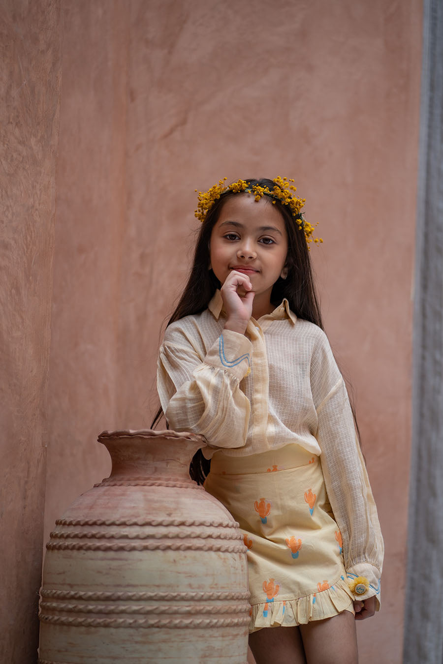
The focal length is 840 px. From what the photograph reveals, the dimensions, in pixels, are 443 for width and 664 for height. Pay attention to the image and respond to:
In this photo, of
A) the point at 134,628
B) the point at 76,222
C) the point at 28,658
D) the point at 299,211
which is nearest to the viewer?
the point at 134,628

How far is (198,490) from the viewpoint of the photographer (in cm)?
212

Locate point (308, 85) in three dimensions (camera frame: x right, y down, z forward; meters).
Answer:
(0.44, -1.24, 4.23)

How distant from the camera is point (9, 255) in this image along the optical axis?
2.25 meters

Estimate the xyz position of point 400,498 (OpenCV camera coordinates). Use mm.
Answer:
(845, 789, 3975)

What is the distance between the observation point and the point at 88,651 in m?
1.85

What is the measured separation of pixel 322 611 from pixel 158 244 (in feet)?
7.45

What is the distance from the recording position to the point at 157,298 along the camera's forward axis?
13.3 ft

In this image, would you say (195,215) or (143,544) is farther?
(195,215)

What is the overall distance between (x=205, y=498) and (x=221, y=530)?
11 cm

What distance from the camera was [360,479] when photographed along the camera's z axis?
2.39m

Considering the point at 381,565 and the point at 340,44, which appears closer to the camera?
the point at 381,565

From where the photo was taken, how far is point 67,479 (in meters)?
3.62

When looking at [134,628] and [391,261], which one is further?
[391,261]

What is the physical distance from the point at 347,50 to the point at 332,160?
57 cm

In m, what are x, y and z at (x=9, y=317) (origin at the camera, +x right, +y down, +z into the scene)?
(-0.56, -0.04, 2.24)

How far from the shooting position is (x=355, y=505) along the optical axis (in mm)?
2371

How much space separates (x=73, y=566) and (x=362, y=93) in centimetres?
311

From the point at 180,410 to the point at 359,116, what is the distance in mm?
2548

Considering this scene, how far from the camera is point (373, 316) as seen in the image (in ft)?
13.6

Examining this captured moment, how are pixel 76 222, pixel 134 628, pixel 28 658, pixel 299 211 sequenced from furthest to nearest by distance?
pixel 76 222
pixel 299 211
pixel 28 658
pixel 134 628

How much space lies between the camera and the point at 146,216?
4094mm

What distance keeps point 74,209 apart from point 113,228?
0.95 feet
